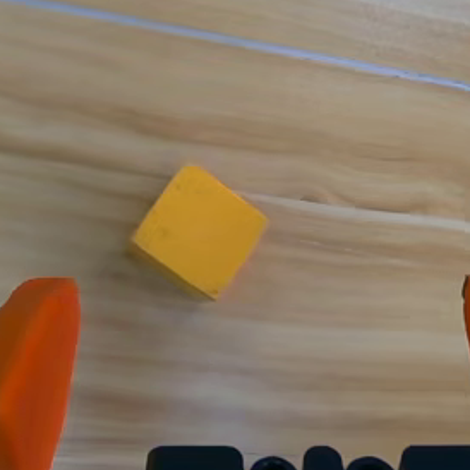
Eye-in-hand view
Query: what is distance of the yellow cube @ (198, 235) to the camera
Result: About 25.6 centimetres.
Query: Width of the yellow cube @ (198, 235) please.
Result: Looks like 4.0 centimetres.
